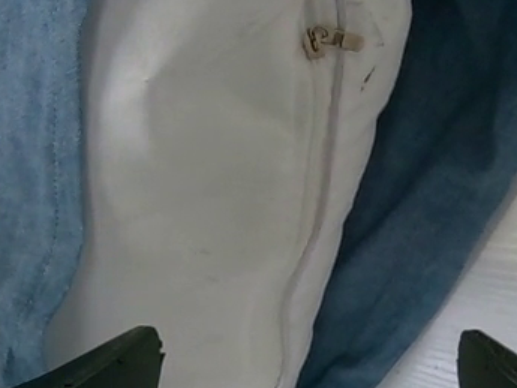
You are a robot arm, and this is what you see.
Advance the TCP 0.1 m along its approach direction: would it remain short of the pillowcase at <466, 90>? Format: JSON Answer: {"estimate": true}
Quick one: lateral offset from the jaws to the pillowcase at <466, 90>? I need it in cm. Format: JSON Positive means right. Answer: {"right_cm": 6.5}
